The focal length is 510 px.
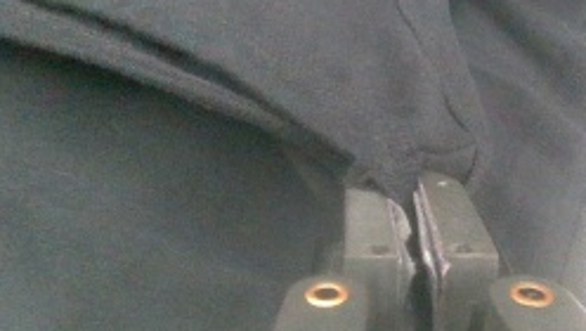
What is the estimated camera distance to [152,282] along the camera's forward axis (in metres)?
0.129

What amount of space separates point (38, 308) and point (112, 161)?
46mm

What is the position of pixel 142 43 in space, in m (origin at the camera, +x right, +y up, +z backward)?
(-0.044, 0.036, -0.158)

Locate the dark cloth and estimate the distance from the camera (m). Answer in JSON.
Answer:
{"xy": [206, 135], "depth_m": 0.164}

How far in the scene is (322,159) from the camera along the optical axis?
0.150 metres

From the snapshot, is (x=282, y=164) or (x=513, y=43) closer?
(x=282, y=164)

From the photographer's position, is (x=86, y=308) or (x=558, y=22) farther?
(x=558, y=22)

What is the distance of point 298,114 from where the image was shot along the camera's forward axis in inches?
5.67

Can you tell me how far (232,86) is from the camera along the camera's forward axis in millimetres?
152

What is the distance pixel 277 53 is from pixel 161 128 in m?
0.042

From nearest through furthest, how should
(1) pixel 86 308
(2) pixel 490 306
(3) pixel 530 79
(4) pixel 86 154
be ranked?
1. (2) pixel 490 306
2. (1) pixel 86 308
3. (4) pixel 86 154
4. (3) pixel 530 79

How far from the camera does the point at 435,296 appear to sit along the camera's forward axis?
0.262ft

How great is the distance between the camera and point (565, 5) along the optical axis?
0.732 feet

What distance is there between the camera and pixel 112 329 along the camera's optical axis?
0.118 meters

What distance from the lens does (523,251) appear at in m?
0.169

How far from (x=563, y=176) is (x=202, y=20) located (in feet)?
0.467

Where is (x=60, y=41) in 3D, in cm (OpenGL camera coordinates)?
(-6.5, 3.5, -15.3)

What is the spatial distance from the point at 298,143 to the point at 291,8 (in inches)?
1.98
